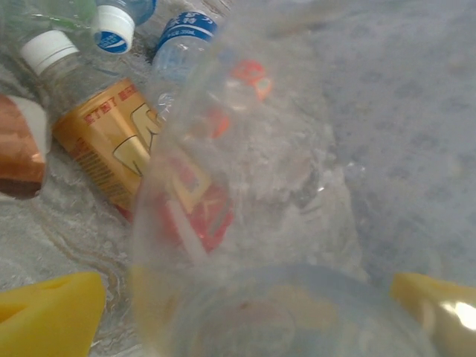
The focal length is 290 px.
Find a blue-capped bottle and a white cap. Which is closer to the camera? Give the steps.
Blue-capped bottle: at (187, 35), depth: about 26.2 cm
White cap: at (48, 47), depth: about 17.8 cm
Comparison: 17.8 < 26.2
Closer: white cap
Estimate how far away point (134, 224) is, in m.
0.232
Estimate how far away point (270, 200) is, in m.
0.399
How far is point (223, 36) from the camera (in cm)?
39.2
